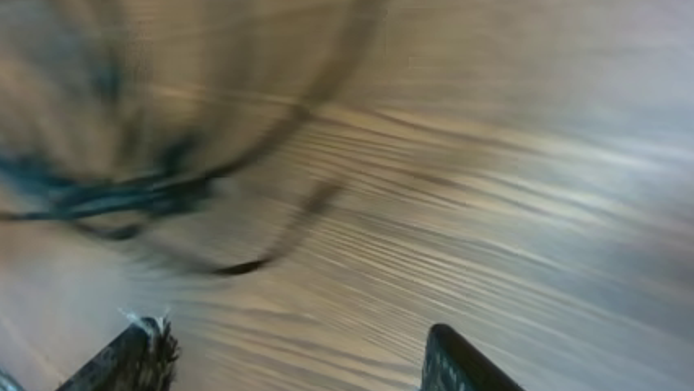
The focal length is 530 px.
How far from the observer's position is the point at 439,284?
0.348m

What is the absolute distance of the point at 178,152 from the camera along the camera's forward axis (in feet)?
1.598

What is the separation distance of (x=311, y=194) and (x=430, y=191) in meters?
0.097

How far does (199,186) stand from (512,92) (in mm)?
284

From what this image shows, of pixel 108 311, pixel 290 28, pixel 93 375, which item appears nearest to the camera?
pixel 93 375

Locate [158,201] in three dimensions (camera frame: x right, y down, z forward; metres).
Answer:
(-0.185, 0.006, 0.508)

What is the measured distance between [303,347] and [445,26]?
0.838 feet

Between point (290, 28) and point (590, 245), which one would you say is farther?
point (290, 28)

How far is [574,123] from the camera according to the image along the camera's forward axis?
0.298m

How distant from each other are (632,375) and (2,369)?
30.82 inches

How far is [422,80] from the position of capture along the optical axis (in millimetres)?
345

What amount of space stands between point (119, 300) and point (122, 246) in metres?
0.058

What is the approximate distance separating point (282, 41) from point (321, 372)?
0.255m

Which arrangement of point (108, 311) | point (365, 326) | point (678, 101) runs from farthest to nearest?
point (108, 311)
point (365, 326)
point (678, 101)

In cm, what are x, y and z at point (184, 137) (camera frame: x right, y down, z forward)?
(-15.2, -5.4, 48.2)

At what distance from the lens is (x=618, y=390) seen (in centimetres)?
29.5

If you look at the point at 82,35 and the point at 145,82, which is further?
the point at 82,35

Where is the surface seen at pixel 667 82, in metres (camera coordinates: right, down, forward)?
(0.159, -0.057, 0.272)

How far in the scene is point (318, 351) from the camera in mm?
405

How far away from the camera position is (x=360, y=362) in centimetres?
38.4

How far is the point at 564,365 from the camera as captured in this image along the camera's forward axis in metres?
0.309

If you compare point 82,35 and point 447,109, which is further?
point 82,35

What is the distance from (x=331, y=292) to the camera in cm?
39.6
